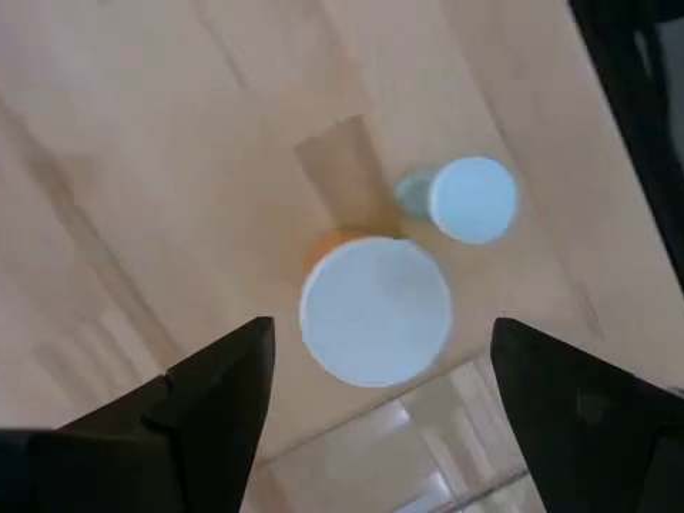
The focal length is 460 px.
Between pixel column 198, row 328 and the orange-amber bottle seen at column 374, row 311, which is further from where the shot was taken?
pixel column 198, row 328
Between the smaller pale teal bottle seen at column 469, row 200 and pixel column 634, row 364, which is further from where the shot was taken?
pixel column 634, row 364
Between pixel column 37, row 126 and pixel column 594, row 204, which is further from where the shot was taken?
pixel column 594, row 204
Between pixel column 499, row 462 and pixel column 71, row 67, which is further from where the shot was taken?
pixel column 499, row 462
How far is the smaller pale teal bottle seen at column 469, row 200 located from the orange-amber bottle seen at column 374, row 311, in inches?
1.7
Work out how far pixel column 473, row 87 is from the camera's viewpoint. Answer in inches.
7.6
